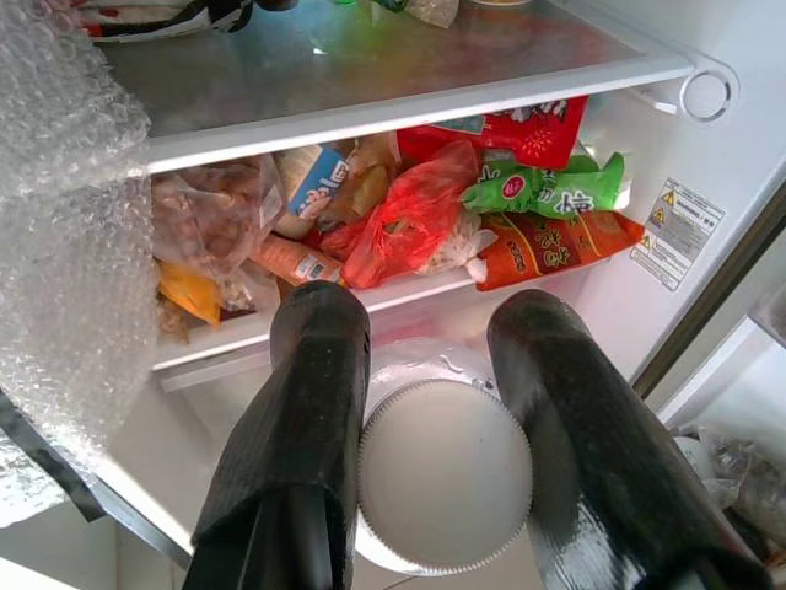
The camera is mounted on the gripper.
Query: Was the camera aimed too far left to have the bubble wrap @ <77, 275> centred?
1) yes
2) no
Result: 2
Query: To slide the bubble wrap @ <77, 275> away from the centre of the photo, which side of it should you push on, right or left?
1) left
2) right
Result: 2
